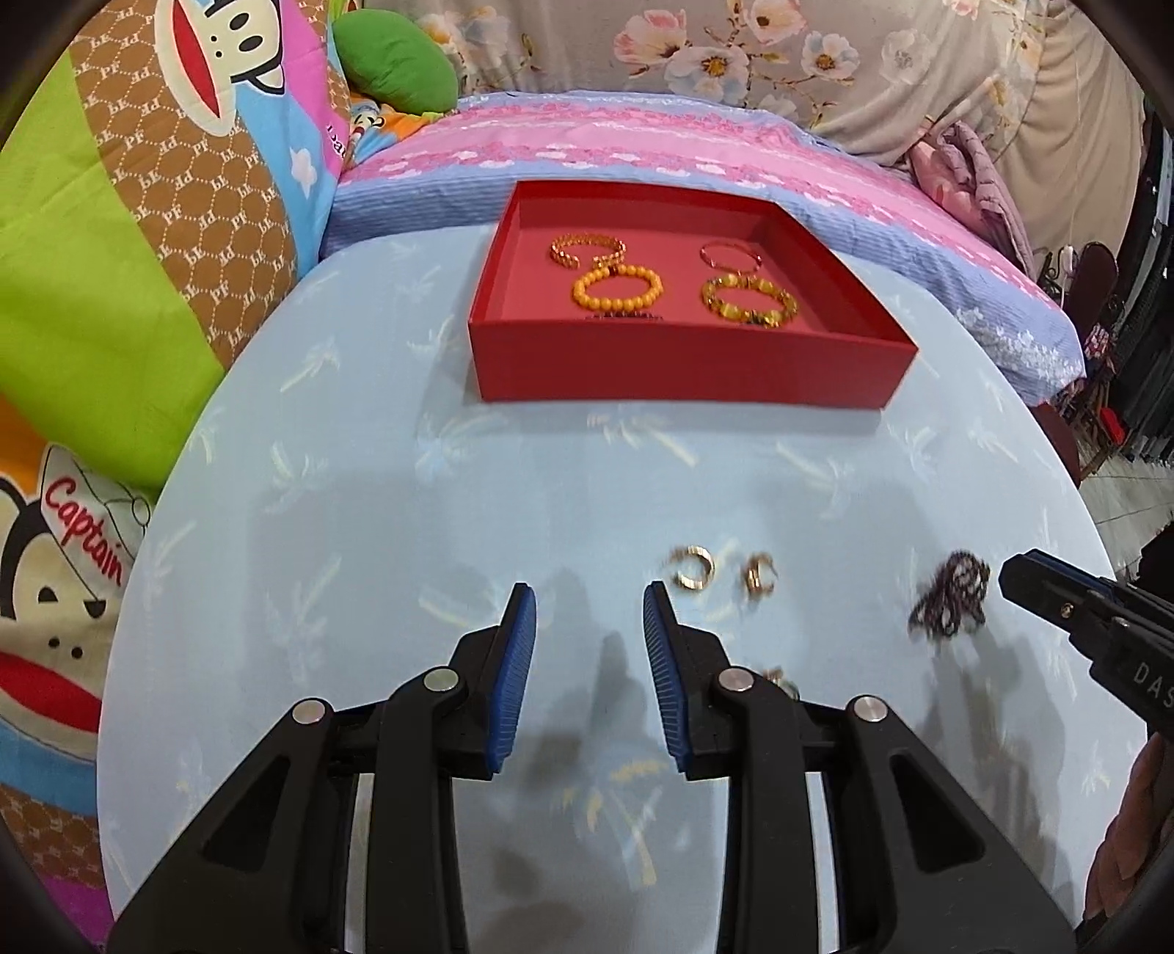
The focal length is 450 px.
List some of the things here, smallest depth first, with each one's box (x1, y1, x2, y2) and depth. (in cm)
dark braided bracelet: [908, 551, 990, 638], 16.1 cm
gold ring: [743, 553, 778, 600], 16.6 cm
gold ring: [669, 545, 715, 591], 17.6 cm
red box: [469, 181, 917, 409], 19.4 cm
gold bracelet: [701, 274, 799, 328], 27.7 cm
gold bracelet: [572, 264, 663, 316], 27.8 cm
colorful monkey cushion: [347, 92, 443, 168], 48.8 cm

